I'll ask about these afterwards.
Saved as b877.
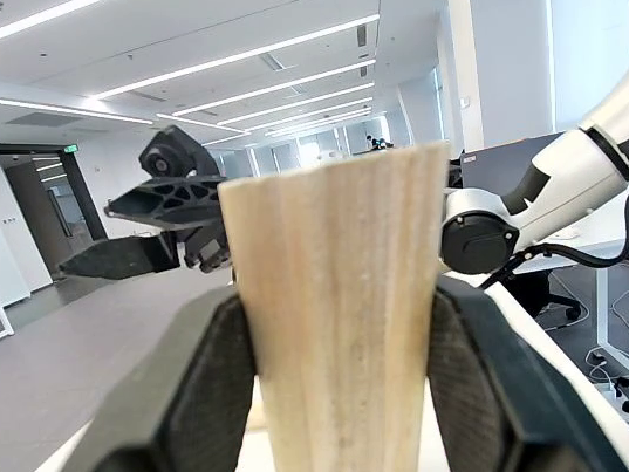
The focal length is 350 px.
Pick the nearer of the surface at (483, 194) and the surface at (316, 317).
surface at (316, 317)
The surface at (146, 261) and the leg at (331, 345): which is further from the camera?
surface at (146, 261)
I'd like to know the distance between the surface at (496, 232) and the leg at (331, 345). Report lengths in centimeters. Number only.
28.1
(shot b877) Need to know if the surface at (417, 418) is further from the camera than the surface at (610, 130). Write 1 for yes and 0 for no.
0
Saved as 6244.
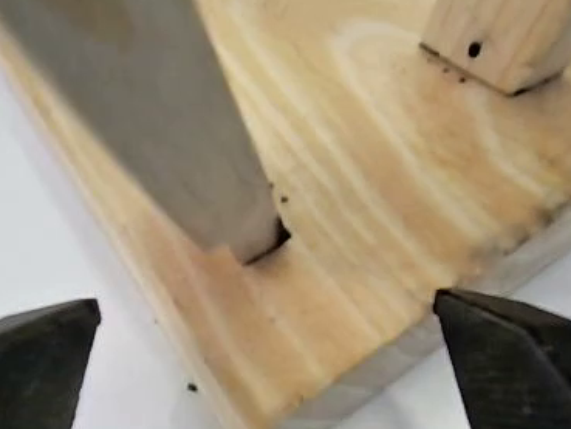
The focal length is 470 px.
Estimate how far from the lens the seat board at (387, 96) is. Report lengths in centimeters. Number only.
17.7
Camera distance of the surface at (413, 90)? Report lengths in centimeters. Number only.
17.9
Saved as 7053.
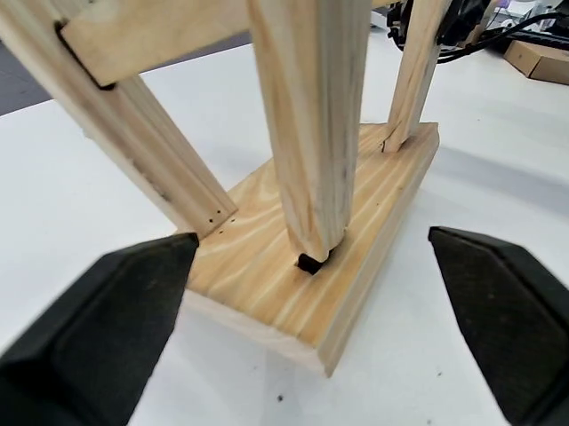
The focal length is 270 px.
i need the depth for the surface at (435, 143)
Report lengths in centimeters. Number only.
24.9
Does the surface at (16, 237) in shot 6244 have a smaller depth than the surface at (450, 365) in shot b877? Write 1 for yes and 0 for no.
0
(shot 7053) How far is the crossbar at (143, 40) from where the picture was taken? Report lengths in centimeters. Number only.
9.6
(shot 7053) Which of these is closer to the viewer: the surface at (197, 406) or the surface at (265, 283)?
surface at (265, 283)
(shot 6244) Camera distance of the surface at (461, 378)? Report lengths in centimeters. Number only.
9.0
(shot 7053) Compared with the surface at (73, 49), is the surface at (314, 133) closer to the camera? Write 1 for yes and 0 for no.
1
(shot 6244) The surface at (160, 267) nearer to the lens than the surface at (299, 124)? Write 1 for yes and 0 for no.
1
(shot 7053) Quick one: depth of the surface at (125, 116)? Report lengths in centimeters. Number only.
12.8
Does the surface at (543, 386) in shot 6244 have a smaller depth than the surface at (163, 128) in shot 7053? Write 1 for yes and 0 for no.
1
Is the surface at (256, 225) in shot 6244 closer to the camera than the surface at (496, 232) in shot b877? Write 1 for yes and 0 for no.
1
